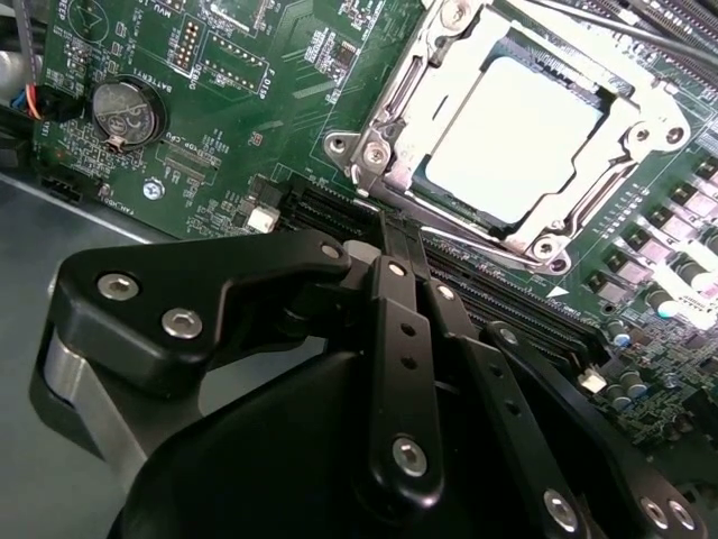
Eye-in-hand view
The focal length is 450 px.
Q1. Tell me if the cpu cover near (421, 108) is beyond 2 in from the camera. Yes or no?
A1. Yes.

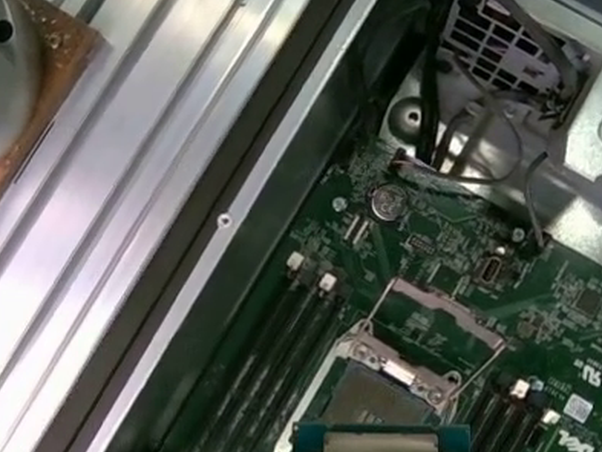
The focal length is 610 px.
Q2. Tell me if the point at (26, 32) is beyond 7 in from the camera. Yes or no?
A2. Yes.

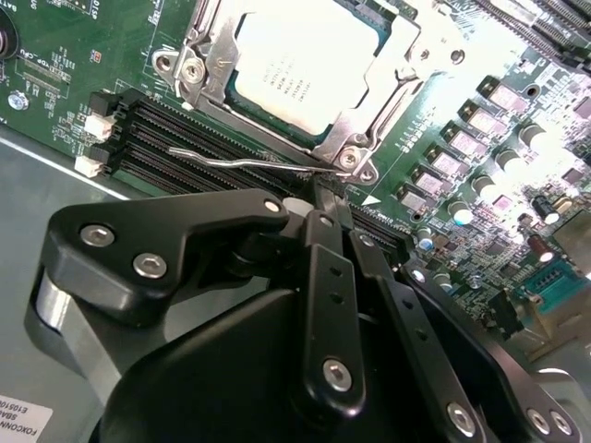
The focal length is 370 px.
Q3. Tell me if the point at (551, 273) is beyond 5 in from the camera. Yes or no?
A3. Yes.

